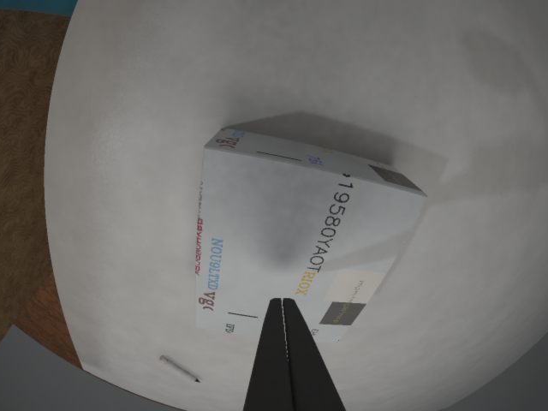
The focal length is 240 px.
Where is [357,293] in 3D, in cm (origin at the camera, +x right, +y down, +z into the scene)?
(5.9, 6.1, 15.8)

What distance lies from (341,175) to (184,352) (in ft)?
1.087

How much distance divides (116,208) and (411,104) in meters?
0.248

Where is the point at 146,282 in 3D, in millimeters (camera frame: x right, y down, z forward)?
(-132, 82, 224)

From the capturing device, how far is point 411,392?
0.465m

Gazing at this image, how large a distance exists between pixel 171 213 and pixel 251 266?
0.279 ft

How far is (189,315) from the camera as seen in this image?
9.76 inches

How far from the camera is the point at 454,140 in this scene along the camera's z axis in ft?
0.516

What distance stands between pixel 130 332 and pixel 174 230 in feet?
0.727

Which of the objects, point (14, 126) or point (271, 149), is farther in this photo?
point (14, 126)

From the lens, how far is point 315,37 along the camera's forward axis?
12.7cm

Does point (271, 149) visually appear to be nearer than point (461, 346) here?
Yes

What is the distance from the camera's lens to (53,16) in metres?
0.217

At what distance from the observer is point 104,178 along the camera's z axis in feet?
0.550

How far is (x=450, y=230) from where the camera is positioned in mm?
199

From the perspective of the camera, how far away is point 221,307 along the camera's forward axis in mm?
163
